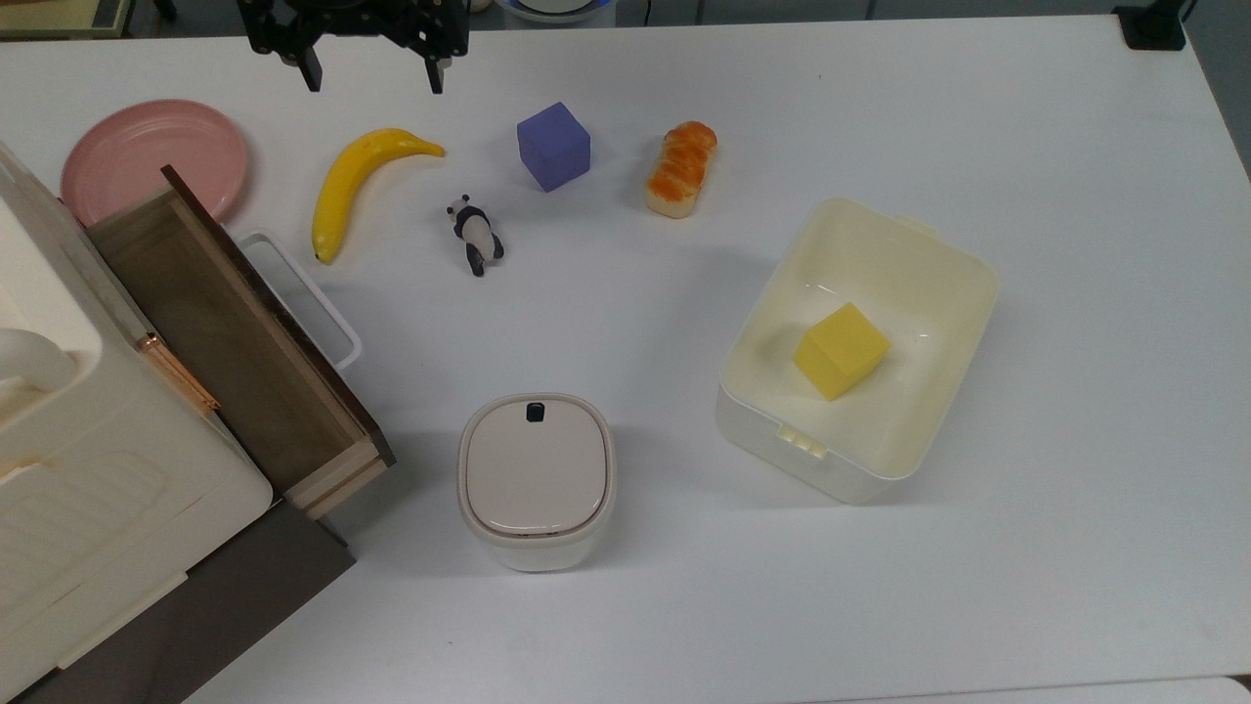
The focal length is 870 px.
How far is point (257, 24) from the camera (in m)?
0.60
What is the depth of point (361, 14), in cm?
58.0
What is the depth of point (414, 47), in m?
0.62
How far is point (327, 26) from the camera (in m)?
0.59
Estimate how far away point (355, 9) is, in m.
0.59
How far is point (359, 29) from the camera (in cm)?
60.5
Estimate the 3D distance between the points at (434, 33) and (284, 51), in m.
0.11
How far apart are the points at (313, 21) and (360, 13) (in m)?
0.03
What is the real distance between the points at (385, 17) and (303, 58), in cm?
8.3
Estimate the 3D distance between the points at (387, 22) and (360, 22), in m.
0.02
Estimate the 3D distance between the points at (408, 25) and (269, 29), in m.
0.10
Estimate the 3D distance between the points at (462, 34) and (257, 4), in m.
0.14
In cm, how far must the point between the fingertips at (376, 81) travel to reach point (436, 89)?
4.9
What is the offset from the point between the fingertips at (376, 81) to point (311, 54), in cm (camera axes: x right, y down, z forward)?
-4.3, -1.4, -2.0
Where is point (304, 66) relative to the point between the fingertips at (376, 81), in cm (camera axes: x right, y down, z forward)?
-4.4, -0.1, -3.3
